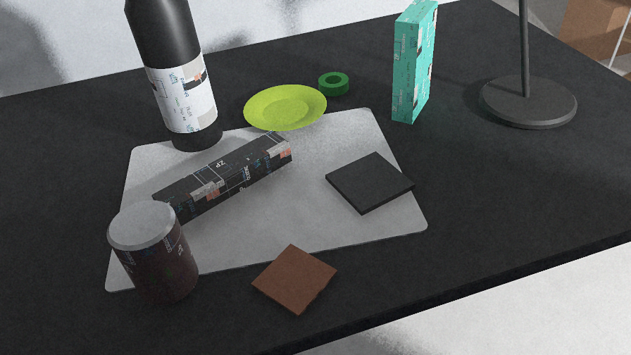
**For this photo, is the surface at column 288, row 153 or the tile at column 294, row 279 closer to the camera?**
tile at column 294, row 279

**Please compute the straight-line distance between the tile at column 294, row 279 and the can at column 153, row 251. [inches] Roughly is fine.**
7

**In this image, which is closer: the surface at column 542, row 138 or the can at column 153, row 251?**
can at column 153, row 251

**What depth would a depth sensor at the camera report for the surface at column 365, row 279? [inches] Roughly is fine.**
22

